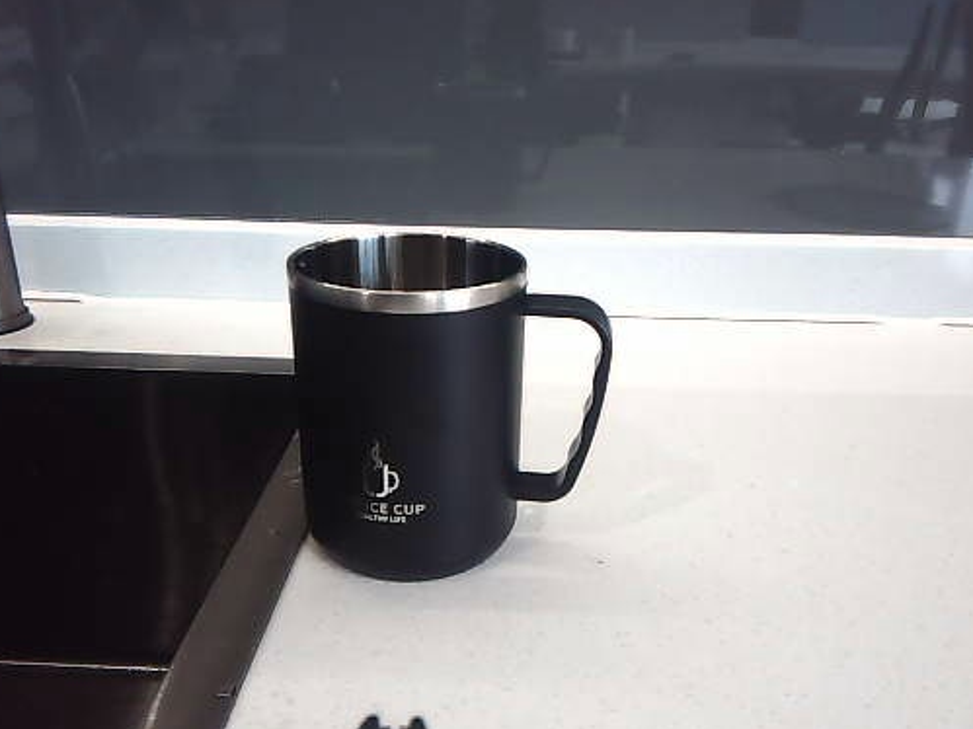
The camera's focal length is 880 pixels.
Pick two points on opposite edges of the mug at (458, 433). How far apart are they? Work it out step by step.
Real span ≈ 12.6 cm
Edges: (445, 235), (468, 568)
Span in pixels = √((468 - 445)² + (568 - 235)²) = 334 px
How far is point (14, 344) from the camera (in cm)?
54.2
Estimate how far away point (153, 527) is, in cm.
40.8
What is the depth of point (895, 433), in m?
0.44
